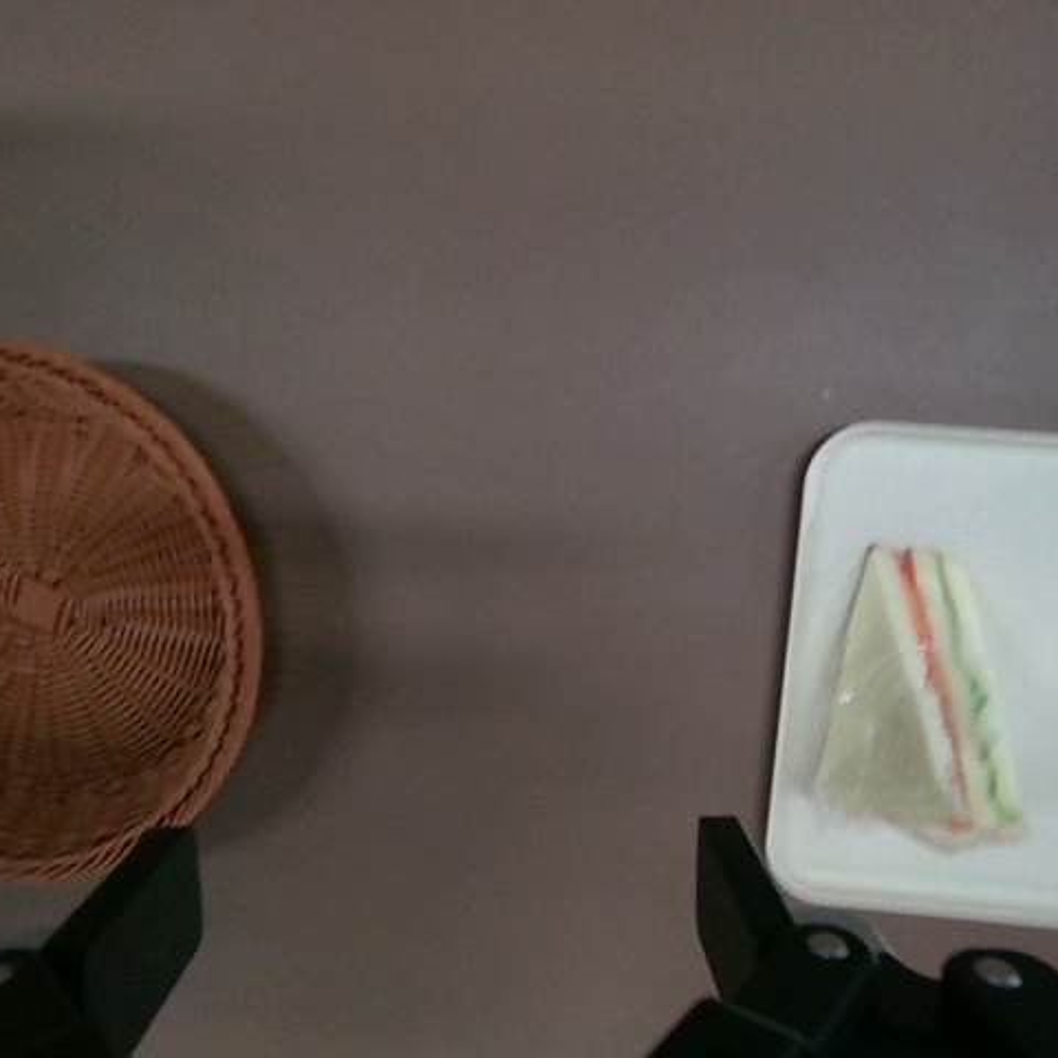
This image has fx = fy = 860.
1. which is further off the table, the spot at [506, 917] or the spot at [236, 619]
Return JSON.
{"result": "spot at [236, 619]"}
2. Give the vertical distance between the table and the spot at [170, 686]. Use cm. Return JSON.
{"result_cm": 1.6}
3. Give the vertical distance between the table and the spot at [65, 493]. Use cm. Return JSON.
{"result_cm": 1.6}
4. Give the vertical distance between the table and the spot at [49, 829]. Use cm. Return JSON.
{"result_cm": 3.9}
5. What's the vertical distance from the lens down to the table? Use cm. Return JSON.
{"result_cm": 46.4}
